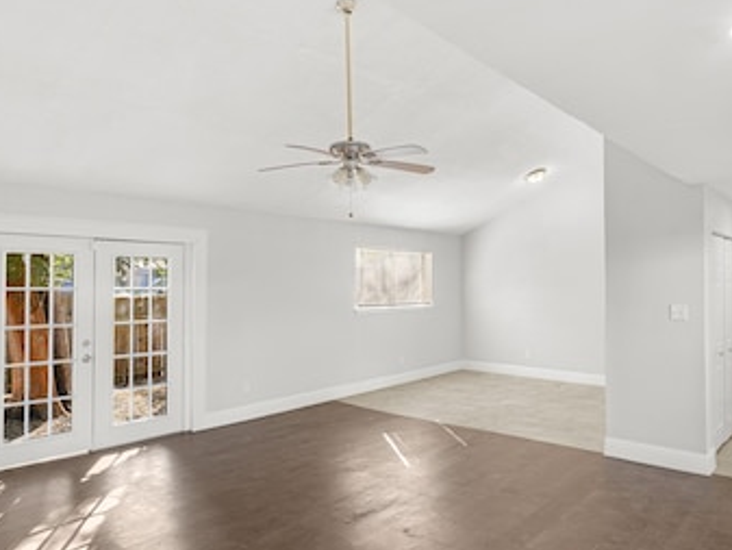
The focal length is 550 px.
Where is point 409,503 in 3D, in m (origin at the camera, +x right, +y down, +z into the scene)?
(0.32, 1.60, 3.74)

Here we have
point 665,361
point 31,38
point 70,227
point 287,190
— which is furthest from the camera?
point 287,190

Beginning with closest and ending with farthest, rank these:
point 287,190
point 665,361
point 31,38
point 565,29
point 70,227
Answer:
point 565,29
point 31,38
point 665,361
point 70,227
point 287,190

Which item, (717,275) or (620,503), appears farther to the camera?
(717,275)

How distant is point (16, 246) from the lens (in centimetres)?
486

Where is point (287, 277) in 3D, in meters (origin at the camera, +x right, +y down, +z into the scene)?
(-0.92, 0.04, 6.76)

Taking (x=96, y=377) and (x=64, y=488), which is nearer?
(x=64, y=488)

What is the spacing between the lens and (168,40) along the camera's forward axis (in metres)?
3.34

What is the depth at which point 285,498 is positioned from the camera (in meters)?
3.90

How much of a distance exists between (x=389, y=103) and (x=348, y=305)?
139 inches

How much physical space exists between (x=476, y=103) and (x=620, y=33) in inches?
125

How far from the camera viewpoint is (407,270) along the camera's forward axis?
876 centimetres

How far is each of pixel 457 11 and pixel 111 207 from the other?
14.5 ft

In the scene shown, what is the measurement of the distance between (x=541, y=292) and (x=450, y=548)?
589 centimetres

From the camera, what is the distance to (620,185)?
455cm

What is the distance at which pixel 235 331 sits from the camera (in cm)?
618

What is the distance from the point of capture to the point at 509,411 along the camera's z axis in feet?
20.7

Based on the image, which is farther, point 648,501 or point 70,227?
point 70,227

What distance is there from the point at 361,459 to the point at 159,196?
125 inches

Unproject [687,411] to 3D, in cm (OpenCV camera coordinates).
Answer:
(257, 109, 413)

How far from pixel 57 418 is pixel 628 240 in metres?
5.25

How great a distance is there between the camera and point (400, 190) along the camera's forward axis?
662 cm

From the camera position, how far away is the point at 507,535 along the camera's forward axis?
317cm
